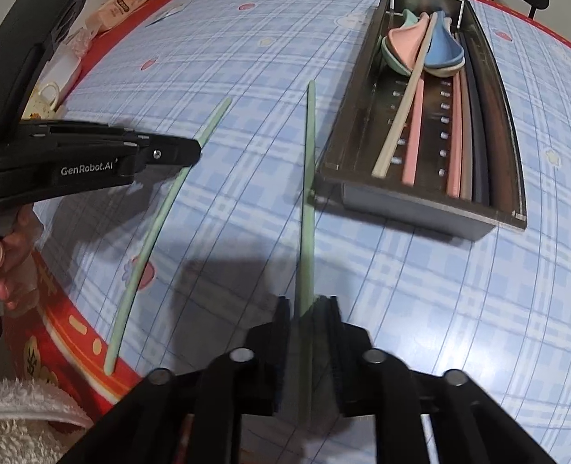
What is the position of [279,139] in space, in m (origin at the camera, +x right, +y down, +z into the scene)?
(-0.005, -0.062, 0.174)

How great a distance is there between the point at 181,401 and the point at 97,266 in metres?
0.16

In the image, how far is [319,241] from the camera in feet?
0.47

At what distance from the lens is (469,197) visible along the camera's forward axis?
125 millimetres

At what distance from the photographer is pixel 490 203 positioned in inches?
4.48

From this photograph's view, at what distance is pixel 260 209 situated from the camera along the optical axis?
15.8 centimetres

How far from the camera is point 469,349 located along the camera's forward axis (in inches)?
4.11

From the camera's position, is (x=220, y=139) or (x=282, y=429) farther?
(x=220, y=139)

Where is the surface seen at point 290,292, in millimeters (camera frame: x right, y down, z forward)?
(2, 31, 136)

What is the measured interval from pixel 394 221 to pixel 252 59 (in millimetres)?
201

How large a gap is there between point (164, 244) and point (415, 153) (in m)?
0.17

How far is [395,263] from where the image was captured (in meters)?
0.13

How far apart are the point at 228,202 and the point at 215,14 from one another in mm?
342

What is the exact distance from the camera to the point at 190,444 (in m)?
0.04

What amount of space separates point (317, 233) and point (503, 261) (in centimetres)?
10.9

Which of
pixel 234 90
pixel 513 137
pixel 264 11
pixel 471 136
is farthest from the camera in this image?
pixel 264 11

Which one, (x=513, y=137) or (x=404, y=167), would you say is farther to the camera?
(x=404, y=167)

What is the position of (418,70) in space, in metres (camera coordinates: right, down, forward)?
(0.093, -0.117, 0.151)

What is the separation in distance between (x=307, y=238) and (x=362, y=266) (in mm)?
33

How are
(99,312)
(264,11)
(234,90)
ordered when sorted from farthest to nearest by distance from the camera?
(264,11)
(234,90)
(99,312)

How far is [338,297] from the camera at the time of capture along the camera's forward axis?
0.13m

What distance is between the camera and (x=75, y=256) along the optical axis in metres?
0.18
